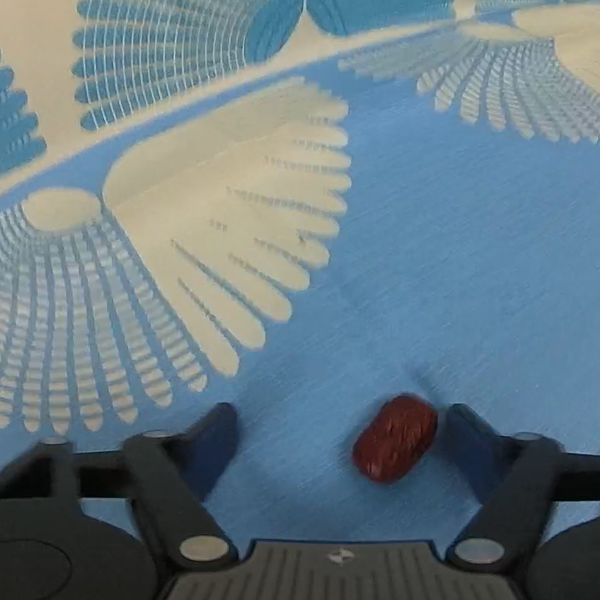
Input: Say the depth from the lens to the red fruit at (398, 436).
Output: 0.127 meters.
